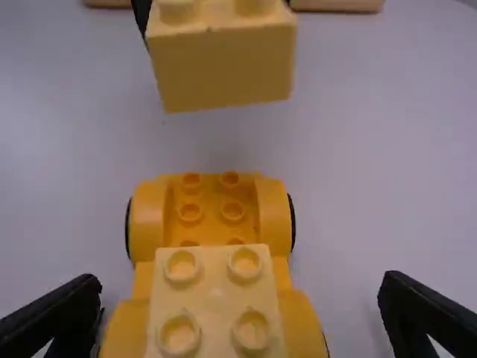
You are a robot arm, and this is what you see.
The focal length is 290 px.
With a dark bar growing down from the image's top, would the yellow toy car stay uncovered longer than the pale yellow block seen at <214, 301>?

No.

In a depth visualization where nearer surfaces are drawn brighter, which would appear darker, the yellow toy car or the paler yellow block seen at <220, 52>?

The yellow toy car.

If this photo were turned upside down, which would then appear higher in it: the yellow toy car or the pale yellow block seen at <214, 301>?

The pale yellow block.

